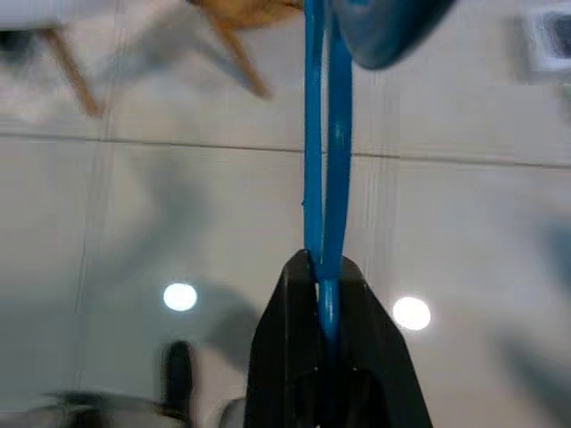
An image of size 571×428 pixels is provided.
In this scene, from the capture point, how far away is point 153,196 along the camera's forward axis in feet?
2.474

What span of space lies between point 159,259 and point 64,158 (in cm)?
31.8

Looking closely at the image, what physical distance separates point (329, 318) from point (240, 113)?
0.730 meters

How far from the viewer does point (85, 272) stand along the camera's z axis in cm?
74.9

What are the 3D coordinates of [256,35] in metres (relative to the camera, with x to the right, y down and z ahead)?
(-0.062, -0.380, 0.775)

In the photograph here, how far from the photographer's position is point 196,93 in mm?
775

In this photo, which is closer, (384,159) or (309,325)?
(309,325)

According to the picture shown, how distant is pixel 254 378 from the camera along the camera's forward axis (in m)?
0.067

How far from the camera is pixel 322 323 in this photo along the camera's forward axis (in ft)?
0.235

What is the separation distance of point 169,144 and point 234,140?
142mm

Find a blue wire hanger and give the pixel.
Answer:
(323, 134)

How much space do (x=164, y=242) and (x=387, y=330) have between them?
2.350ft

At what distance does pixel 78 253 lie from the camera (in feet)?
2.473

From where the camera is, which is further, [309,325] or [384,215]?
[384,215]

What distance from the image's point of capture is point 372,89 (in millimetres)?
689

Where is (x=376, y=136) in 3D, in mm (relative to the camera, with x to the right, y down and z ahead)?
(172, -138, 677)

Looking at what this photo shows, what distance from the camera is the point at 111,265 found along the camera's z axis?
74.3cm
